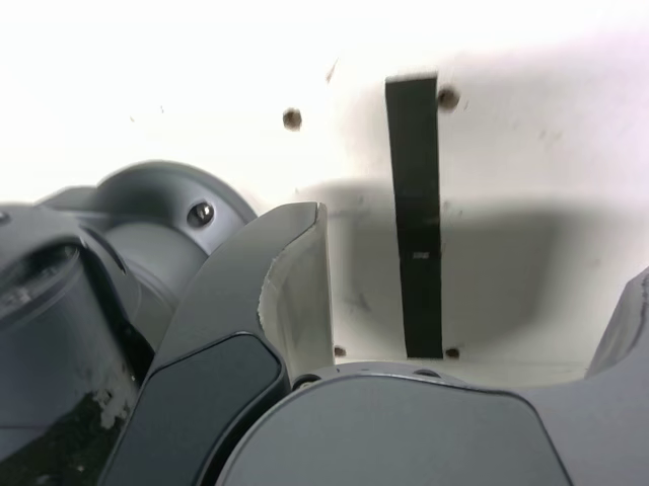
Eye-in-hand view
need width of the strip About 2.0 centimetres
